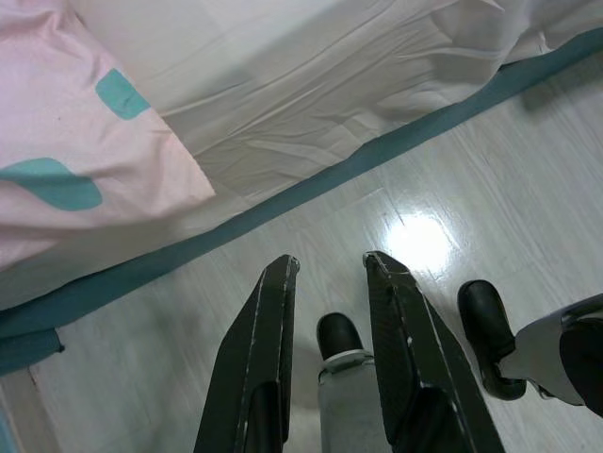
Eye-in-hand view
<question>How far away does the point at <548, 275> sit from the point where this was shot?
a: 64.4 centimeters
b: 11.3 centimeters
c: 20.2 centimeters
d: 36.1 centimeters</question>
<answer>a: 64.4 centimeters</answer>
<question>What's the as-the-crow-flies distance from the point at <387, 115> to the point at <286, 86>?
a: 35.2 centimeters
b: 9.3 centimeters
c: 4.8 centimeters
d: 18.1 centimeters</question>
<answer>d: 18.1 centimeters</answer>
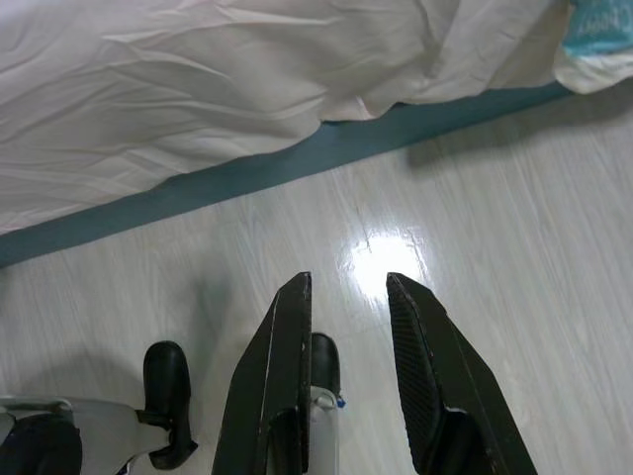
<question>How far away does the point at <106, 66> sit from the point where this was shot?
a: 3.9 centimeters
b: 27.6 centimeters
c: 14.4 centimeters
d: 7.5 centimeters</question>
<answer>b: 27.6 centimeters</answer>
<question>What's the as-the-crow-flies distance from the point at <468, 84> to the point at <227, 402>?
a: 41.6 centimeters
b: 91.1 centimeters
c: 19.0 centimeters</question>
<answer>a: 41.6 centimeters</answer>
